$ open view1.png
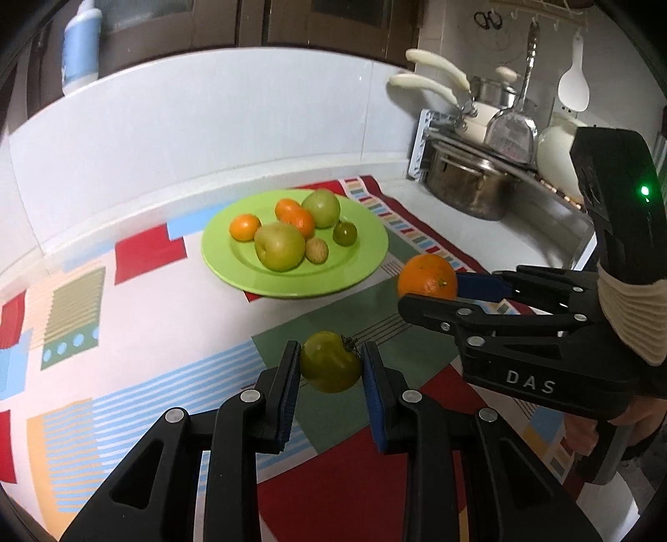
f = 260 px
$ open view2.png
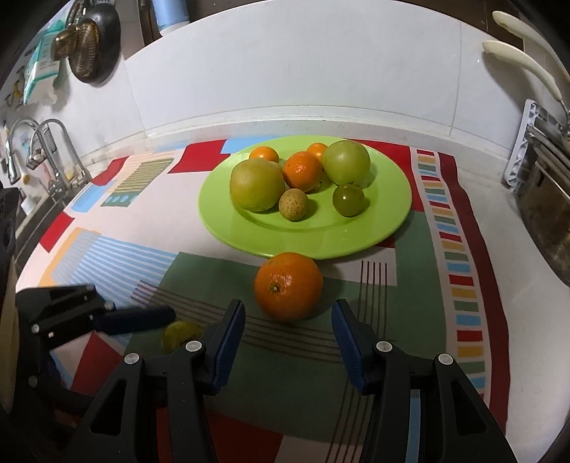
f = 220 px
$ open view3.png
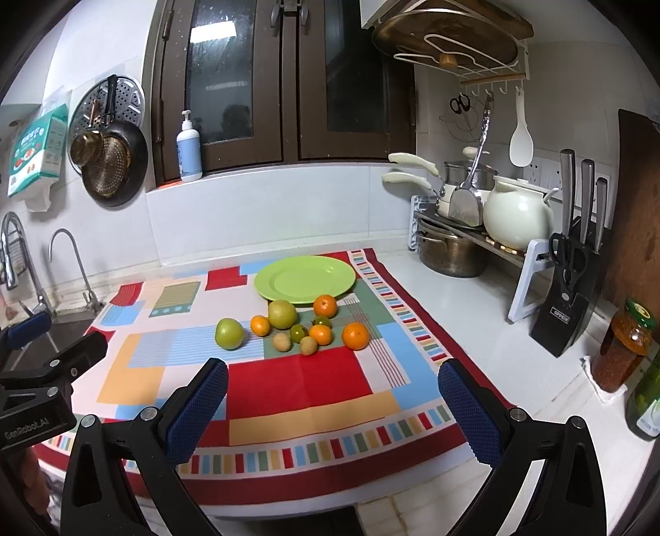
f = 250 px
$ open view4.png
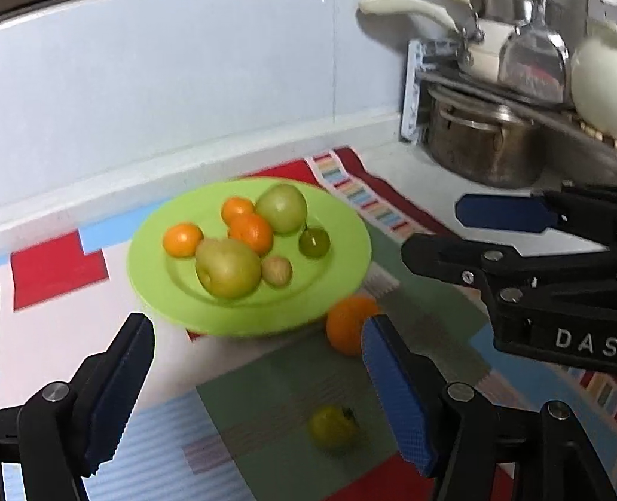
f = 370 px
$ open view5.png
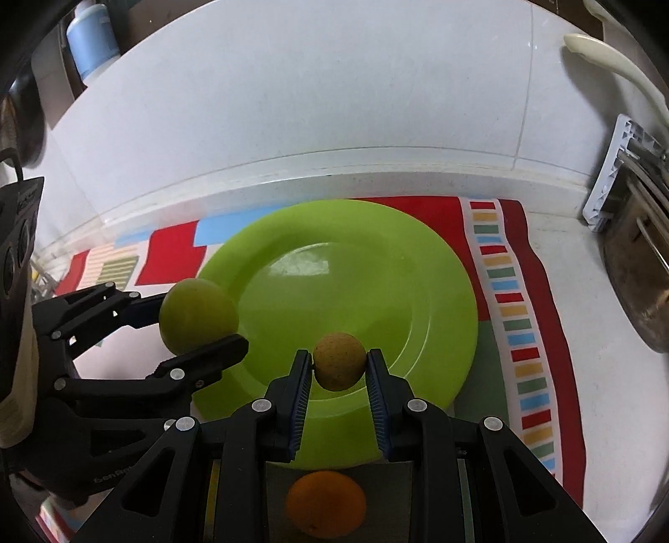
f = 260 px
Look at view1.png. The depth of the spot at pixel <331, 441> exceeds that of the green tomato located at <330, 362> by 0.044 meters.
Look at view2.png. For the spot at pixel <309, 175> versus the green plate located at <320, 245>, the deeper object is the spot at pixel <309, 175>.
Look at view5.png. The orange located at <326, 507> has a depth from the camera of 0.085 meters.
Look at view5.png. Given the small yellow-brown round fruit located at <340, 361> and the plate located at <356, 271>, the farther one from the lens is the plate.
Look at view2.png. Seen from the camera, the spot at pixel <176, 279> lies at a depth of 0.168 meters.
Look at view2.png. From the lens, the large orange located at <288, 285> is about 0.117 meters away.
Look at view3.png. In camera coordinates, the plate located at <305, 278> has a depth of 0.575 meters.
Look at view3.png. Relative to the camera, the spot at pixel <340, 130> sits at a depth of 0.615 meters.
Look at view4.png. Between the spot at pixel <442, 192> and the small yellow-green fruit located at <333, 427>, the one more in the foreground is the small yellow-green fruit located at <333, 427>.
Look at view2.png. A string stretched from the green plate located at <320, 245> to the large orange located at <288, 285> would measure 0.053 meters.
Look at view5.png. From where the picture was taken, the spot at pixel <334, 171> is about 0.231 meters away.
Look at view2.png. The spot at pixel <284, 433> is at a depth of 0.089 meters.
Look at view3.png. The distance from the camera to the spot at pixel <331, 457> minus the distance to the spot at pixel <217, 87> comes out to -0.251 meters.
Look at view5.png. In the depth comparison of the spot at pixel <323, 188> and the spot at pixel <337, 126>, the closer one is the spot at pixel <337, 126>.
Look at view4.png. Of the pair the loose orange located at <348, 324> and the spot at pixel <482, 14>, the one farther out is the spot at pixel <482, 14>.
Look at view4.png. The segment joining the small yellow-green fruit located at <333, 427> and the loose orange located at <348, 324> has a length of 0.071 meters.
